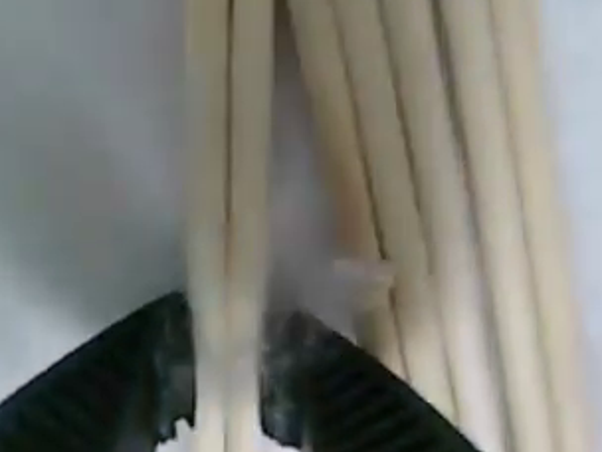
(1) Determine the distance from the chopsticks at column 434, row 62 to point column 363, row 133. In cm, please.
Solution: 1.4 cm
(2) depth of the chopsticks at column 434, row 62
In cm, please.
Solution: It's about 12.5 cm away.
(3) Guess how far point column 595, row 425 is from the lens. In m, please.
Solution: Point column 595, row 425 sits about 0.143 m away.
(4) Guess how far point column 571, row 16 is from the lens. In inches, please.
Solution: I'd estimate 4.8 in.
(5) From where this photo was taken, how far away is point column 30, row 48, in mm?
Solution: Its depth is about 117 mm.
